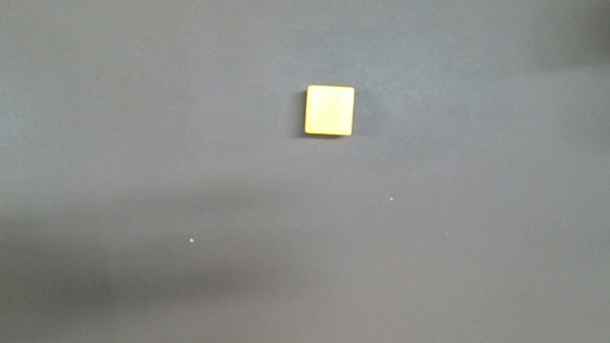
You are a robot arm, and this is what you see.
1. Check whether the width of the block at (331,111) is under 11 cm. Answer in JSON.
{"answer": true}
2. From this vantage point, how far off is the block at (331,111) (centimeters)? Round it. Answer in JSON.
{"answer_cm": 49}
